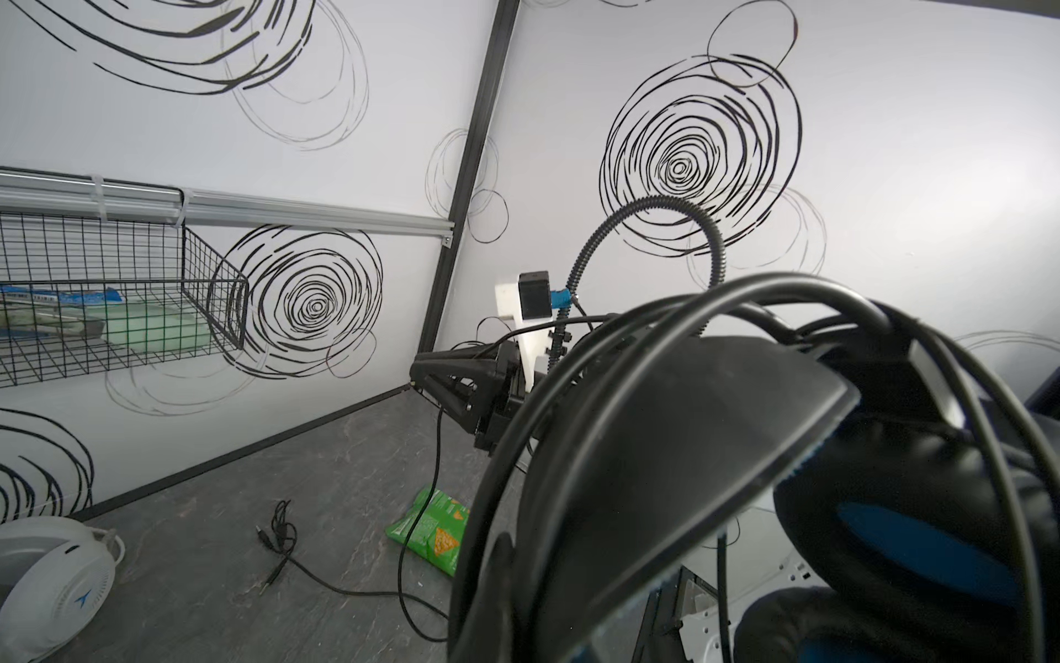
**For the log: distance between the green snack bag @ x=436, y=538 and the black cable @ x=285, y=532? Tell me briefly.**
Somewhere around 23 cm.

